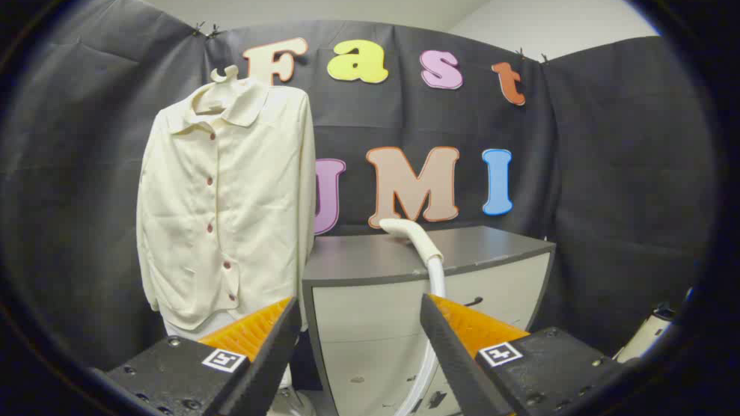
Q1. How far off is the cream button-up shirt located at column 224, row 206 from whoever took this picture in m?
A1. 0.380 m.

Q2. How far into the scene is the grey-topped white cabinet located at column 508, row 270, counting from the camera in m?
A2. 0.400 m.

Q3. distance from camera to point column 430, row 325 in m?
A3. 0.124 m.

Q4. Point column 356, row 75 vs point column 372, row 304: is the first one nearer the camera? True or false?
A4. False.

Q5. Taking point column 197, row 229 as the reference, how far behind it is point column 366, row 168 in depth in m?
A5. 0.412 m.

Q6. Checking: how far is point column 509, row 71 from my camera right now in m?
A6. 0.802 m.

